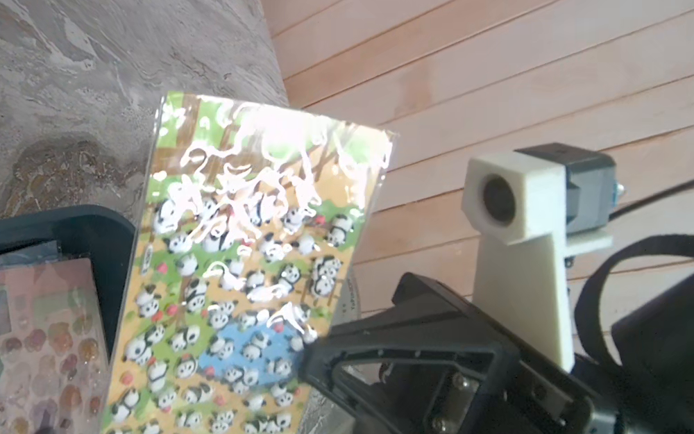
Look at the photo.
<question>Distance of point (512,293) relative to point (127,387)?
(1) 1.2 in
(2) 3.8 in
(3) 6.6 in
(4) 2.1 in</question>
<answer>3</answer>
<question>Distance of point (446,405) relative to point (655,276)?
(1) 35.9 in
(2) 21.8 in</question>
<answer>2</answer>
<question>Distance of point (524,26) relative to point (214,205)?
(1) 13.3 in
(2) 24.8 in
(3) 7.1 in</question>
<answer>2</answer>
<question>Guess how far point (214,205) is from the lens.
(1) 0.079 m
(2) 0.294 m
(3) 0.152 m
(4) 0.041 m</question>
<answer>3</answer>
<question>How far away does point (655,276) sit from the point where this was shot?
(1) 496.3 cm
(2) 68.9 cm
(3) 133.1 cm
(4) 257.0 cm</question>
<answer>2</answer>
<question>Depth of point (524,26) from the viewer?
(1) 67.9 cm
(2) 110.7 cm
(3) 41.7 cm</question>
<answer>1</answer>
